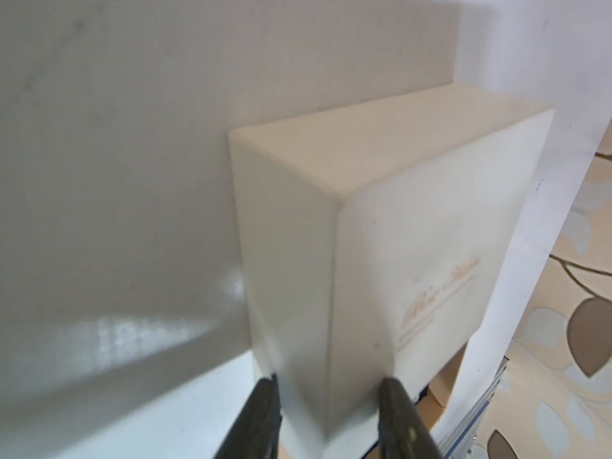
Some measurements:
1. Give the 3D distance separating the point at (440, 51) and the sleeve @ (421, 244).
It comes to 6.1 centimetres.
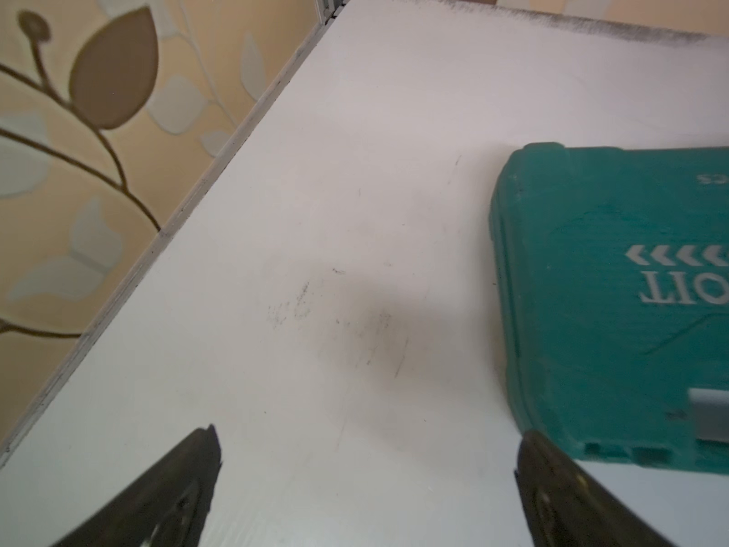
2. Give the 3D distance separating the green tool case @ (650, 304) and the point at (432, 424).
It comes to 14.4 centimetres.
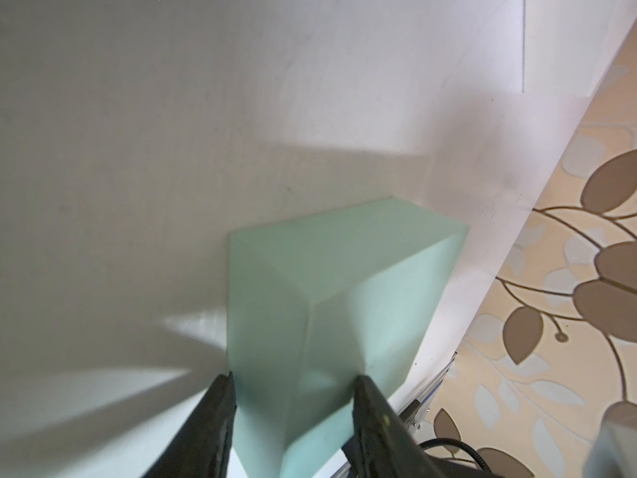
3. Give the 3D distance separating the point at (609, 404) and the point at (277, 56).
It comes to 72.8 centimetres.
